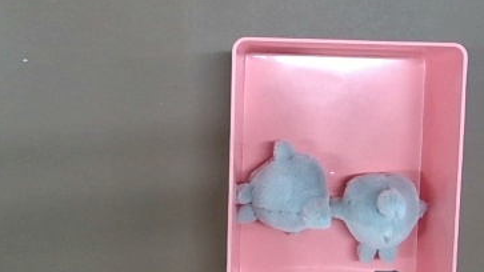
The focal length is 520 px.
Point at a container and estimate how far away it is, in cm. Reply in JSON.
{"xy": [366, 106], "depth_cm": 62.7}
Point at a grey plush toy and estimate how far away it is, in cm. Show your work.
Position in the image: (286, 195)
Edge pixels: (284, 142), (284, 231)
Apparent size = 231 − 142 = 89 px
Physical size ≈ 10.0 cm
Distance = focal length × physical size / apparent size = 520 × 10.0 / 89 = 58.4 cm
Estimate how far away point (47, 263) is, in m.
0.641
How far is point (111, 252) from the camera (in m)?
0.640
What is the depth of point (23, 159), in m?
0.634
